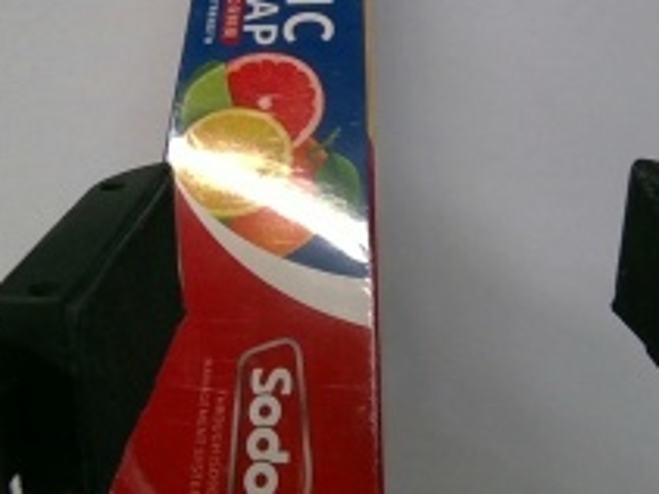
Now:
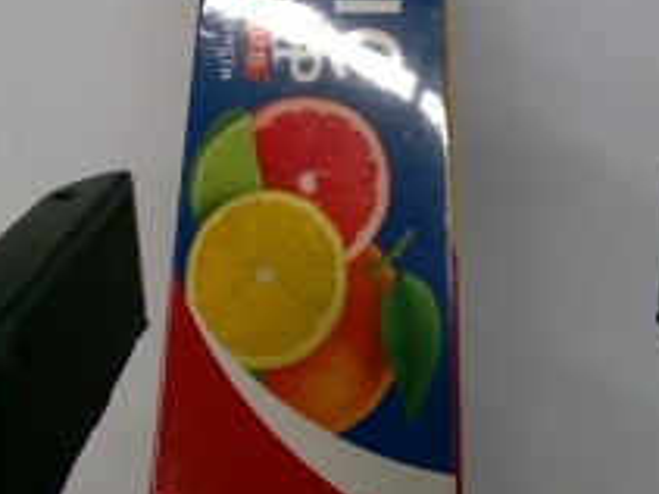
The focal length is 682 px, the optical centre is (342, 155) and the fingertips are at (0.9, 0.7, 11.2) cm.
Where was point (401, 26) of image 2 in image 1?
[334, 10]
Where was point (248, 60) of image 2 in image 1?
[224, 33]
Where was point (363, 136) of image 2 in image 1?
[306, 74]
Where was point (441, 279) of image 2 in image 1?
[361, 158]
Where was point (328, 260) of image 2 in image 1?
[279, 147]
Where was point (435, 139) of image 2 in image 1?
[357, 75]
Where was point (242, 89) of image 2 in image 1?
[219, 50]
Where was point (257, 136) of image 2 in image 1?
[229, 76]
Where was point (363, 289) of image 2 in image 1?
[304, 164]
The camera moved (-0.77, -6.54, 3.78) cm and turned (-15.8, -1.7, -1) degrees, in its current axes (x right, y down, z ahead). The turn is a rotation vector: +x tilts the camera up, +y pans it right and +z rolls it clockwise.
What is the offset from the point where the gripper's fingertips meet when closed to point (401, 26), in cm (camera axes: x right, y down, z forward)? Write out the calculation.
Match in image 1: (334, 10)
Lens distortion: small
Corrected for the turn = (334, 10) rotated by (15.8, 1.7, 1) degrees = (359, -205)
Disparity in y = -205 - 26 = -231 px
Pixels from centre = -205 - 155 = -360 px
Depth = (focal length * move down - pixels from centre * move ahead) / disparity = (682 * (-6.54) - (-360) * 3.78) / (-231) = (-4460.28 - (-1360.8)) / (-231) = -3099.48 / (-231) = 13.4 cm
Right of the camera = (x - centre x) * depth / focal length = (401 - 342) * 13.4 / 682 = 1.2 cm
Down from the camera = (y - centre y) * depth / focal length = (26 - 155) * 13.4 / 682 = -2.5 cm
From the fingertips = (right, down, depth) - fingertips = (1.2, -2.5, 13.4) - (0.9, 0.7, 11.2) = (0.3, -3.2, 2.2) cm
If I closed now, would that point be between the fingertips? no
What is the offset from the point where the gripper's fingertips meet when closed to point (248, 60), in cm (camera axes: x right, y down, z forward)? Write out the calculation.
Match in image 1: (224, 33)
Lens distortion: small
Corrected for the turn = (224, 33) rotated by (15.8, 1.7, 1) degrees = (239, -178)
Disparity in y = -178 - 60 = -238 px
Pixels from centre = -178 - 155 = -333 px
Depth = (focal length * move down - pixels from centre * move ahead) / disparity = (682 * (-6.54) - (-333) * 3.78) / (-238) = (-4460.28 - (-1258.74)) / (-238) = -3201.54 / (-238) = 13.5 cm
Right of the camera = (x - centre x) * depth / focal length = (248 - 342) * 13.5 / 682 = -1.9 cm
Down from the camera = (y - centre y) * depth / focal length = (60 - 155) * 13.5 / 682 = -1.9 cm
From the fingertips = (right, down, depth) - fingertips = (-1.9, -1.9, 13.5) - (0.9, 0.7, 11.2) = (-2.8, -2.6, 2.3) cm
If I closed now, would that point be between the fingertips? no
